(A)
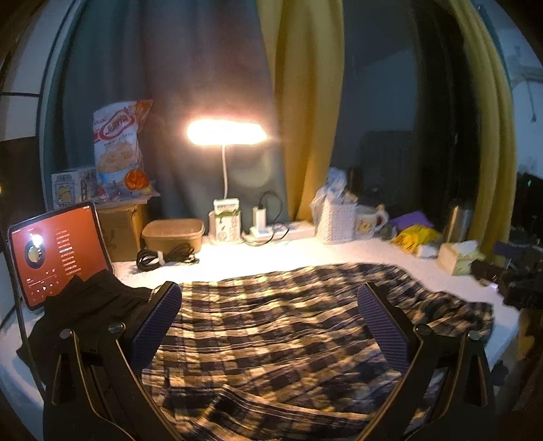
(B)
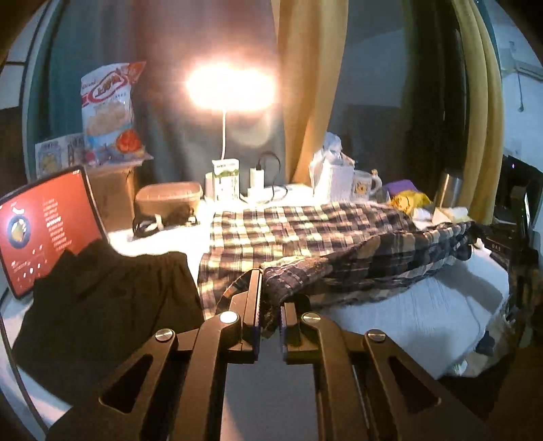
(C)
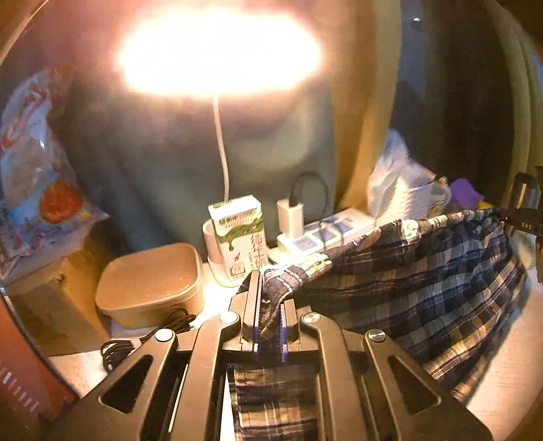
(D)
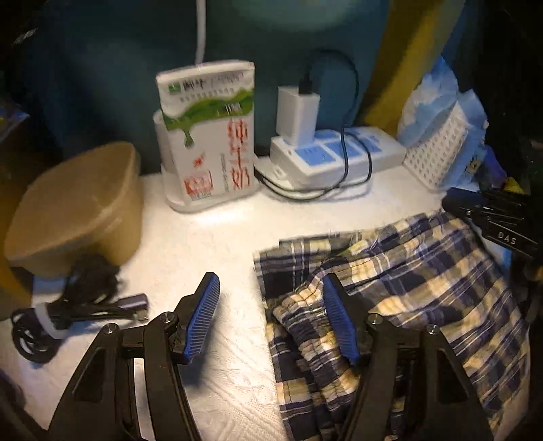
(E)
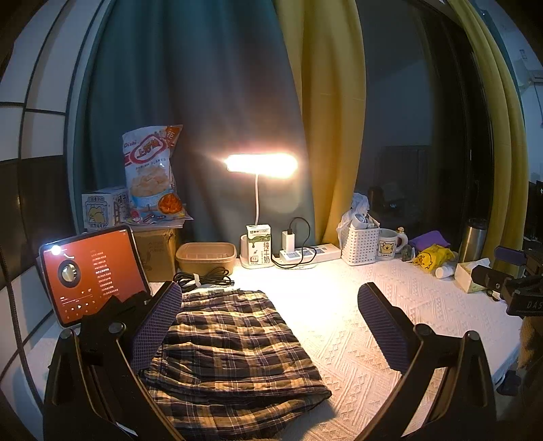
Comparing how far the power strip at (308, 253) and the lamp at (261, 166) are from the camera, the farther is the power strip.
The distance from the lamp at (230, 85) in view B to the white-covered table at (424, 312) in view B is fifty-seven centimetres.
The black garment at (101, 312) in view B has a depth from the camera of eighteen centimetres.
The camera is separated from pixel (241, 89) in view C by nineteen centimetres.
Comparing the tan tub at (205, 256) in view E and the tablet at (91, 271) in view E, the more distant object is the tan tub.
